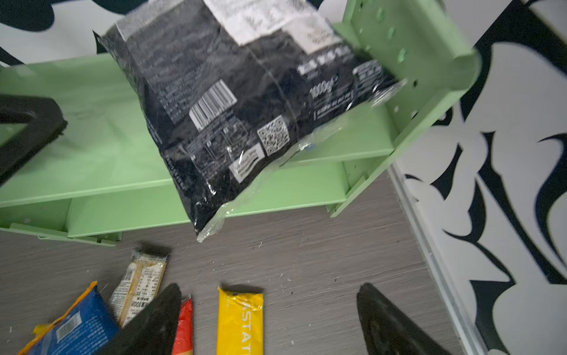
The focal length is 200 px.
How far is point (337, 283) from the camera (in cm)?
40.1
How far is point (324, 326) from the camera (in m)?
0.38
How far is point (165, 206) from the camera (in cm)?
35.2
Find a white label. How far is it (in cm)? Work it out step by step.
Position in the image: (243, 165)
Endpoints: (233, 175), (261, 148)
Apparent size = sqrt((261 - 233)^2 + (175 - 148)^2) = 39 px
Physical size: about 3.0 cm
Depth = focal length * physical size / apparent size = 200 * 3.0 / 39 = 15.4 cm
